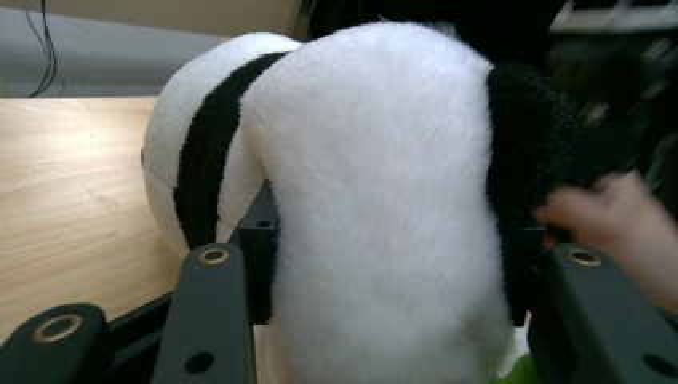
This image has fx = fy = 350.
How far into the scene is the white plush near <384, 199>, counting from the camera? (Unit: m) The camera is 0.073 m from the white plush near <384, 199>.
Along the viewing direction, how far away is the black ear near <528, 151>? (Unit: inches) Looks like 2.6 in.
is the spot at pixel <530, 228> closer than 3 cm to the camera No.
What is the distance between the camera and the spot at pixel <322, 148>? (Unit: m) Somewhere near 0.077 m.
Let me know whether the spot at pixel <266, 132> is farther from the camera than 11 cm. No.
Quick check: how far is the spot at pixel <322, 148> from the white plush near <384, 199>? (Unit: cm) It comes to 1.8 cm.
